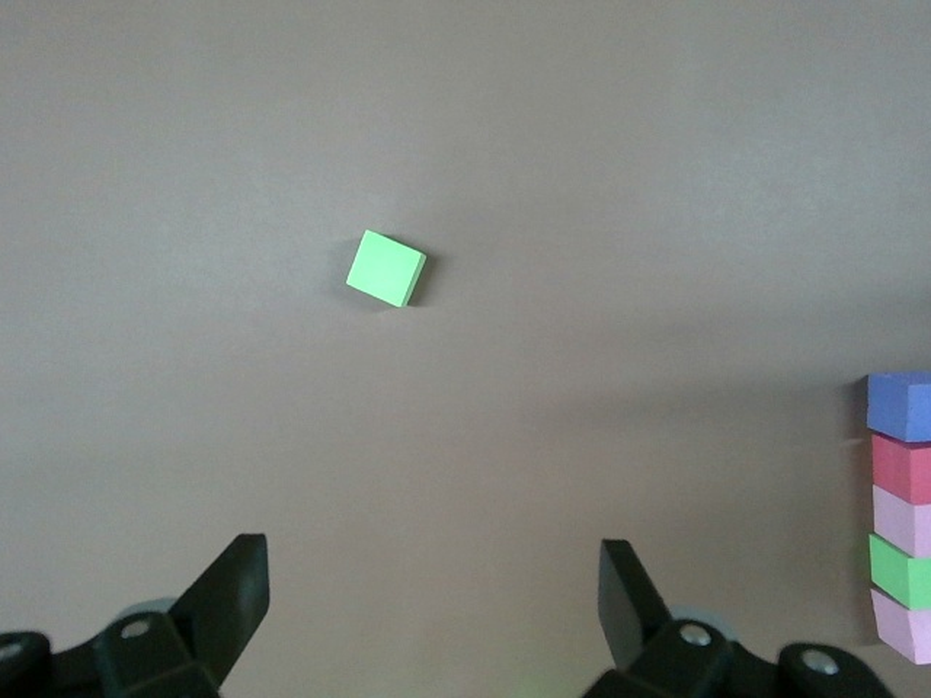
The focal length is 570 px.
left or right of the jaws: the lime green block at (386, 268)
Left.

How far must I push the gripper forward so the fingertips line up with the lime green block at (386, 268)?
16.4 in from the fingertips.

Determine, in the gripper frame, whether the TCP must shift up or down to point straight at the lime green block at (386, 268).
It's up.

